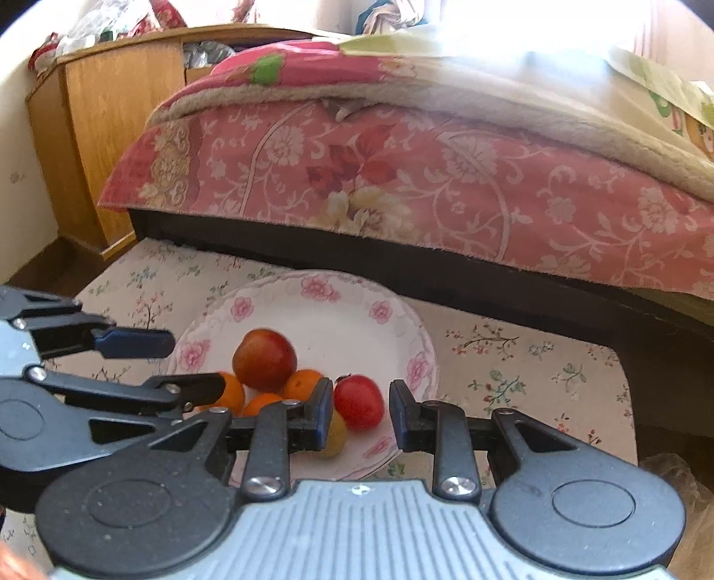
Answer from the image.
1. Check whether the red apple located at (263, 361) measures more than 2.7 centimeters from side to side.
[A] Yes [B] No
A
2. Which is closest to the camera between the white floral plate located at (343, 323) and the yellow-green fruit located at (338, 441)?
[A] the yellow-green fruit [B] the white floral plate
A
